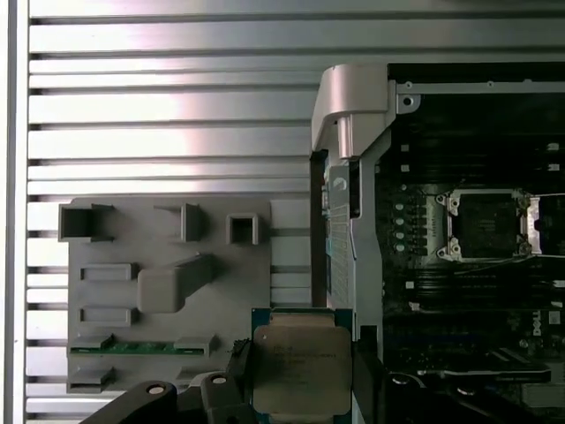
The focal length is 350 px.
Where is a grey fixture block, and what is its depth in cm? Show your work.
Pixel: (81, 223)
Edges: (59, 223), (103, 223)
Size in pixels = 103 - 59 = 44 px
Physical size ≈ 4.5 cm
Distance = focal length * physical size / size in pixels = 350 * 4.5 / 44 = 35.8 cm
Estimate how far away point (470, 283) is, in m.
0.353
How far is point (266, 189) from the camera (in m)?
0.382
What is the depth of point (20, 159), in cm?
38.8
